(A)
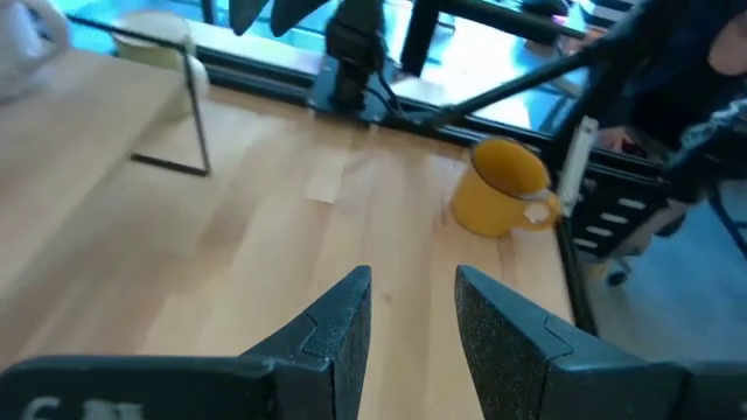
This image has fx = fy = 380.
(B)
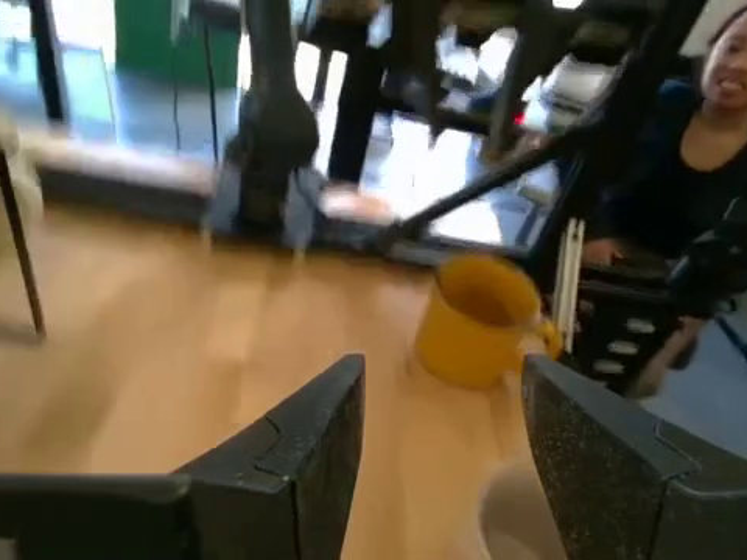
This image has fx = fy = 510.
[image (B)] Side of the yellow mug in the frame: right.
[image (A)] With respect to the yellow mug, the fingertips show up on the left side of the frame.
